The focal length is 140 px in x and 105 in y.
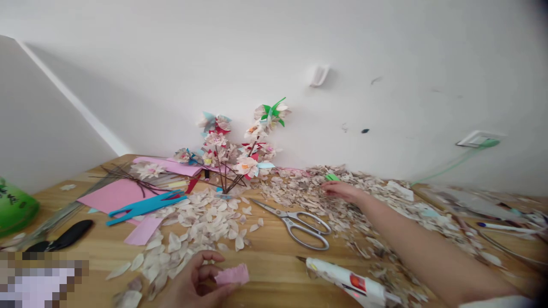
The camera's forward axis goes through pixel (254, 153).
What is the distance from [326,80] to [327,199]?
1.535ft

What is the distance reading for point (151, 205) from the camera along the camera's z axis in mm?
328

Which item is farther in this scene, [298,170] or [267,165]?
[298,170]

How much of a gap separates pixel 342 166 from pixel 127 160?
86.4 cm

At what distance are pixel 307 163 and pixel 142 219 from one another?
567 millimetres

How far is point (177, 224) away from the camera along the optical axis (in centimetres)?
31.2

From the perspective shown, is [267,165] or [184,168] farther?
[184,168]

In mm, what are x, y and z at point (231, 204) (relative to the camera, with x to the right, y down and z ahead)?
(-64, 186, 374)

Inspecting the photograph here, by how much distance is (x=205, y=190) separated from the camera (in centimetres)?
41.8

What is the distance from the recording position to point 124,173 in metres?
0.44

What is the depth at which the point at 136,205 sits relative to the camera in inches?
12.65

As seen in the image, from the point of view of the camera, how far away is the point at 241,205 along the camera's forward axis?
1.236 feet

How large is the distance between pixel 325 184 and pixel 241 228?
30.3 cm

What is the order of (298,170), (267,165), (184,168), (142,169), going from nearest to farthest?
(267,165) < (142,169) < (184,168) < (298,170)

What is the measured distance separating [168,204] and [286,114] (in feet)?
1.42

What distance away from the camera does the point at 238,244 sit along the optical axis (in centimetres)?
28.3

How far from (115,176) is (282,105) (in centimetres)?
58.7

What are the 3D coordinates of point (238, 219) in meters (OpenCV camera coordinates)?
(-0.039, 0.217, 0.340)

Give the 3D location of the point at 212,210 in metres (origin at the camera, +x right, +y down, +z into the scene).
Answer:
(-0.110, 0.196, 0.354)

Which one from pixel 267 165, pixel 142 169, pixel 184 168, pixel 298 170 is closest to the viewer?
pixel 267 165

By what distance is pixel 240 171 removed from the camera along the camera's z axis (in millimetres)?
368

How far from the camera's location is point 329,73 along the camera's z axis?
1.182 feet

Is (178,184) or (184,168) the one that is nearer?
(178,184)
